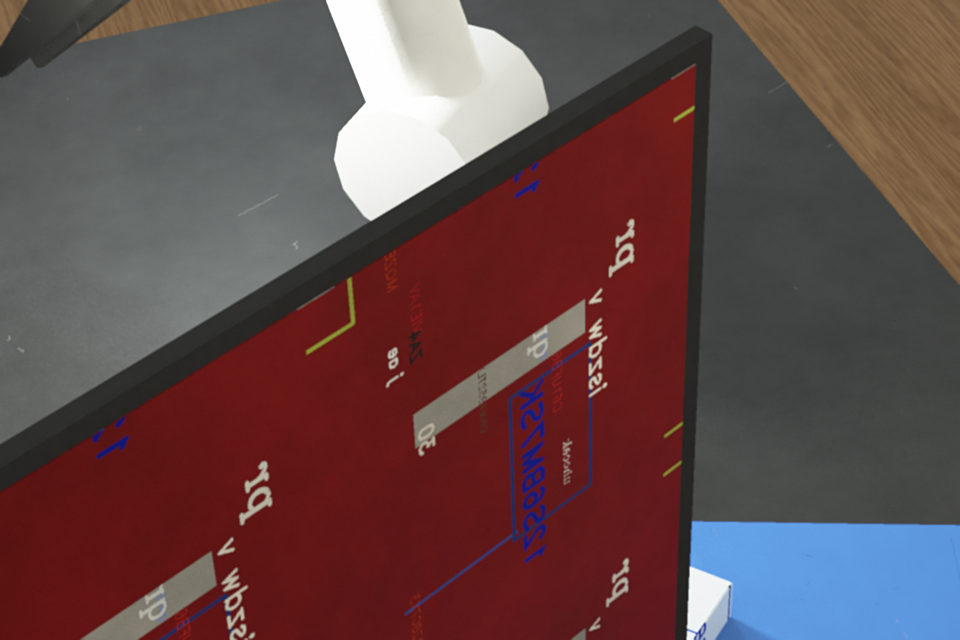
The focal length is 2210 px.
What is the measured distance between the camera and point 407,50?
1216mm

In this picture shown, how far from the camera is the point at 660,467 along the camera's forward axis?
87.6 centimetres

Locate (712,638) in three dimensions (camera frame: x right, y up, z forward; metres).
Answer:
(0.122, -0.167, 1.158)

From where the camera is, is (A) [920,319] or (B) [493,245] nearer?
(B) [493,245]

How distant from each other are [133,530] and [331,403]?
3.12 inches

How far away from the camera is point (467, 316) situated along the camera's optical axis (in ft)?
2.408

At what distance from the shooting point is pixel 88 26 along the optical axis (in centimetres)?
138.3

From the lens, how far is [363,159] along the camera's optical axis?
125.2cm

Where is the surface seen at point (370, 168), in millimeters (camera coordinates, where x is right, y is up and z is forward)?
(-62, 86, 1254)

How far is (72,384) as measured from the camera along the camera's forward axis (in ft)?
4.392

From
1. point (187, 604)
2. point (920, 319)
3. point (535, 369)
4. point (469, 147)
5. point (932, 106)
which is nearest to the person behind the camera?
point (187, 604)

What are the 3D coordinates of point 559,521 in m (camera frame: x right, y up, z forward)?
(0.030, -0.076, 0.837)

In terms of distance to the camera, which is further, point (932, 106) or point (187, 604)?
point (932, 106)

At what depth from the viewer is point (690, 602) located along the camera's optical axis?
1148 mm

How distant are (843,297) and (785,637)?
0.290 meters

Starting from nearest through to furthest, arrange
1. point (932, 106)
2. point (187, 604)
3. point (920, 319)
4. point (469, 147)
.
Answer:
1. point (187, 604)
2. point (469, 147)
3. point (920, 319)
4. point (932, 106)

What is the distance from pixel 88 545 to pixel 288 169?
34.38 inches

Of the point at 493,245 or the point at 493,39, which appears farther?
the point at 493,39

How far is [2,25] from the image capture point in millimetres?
3242

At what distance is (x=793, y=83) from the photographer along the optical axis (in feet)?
10.038

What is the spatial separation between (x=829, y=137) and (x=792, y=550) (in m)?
0.398

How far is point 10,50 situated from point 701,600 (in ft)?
1.852

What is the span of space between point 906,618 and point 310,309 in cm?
59.2
